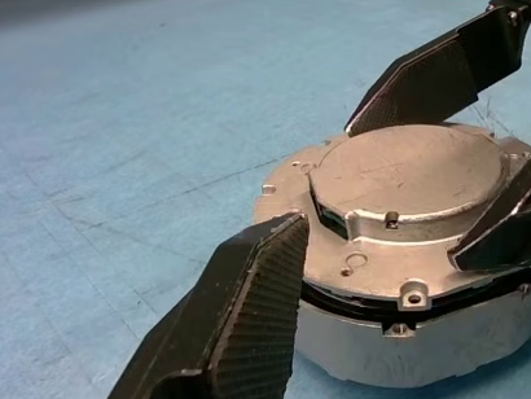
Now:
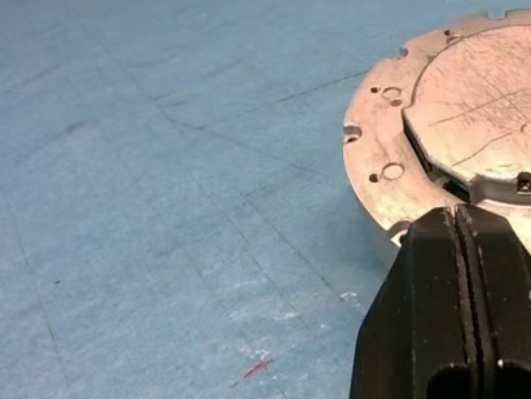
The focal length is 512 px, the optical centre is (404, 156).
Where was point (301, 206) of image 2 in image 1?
hidden
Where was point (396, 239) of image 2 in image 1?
hidden
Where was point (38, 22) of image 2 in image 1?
out of view
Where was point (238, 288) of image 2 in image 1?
hidden
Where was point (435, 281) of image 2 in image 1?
on the gripper
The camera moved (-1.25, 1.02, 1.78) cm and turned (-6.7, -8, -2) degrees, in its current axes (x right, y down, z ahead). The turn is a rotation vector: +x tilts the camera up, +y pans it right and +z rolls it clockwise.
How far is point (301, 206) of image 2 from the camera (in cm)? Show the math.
In image 1: hidden, so can't triangulate
Depth ≈ 16.2 cm
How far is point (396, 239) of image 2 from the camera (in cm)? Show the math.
In image 1: hidden, so can't triangulate
Depth ≈ 11.0 cm
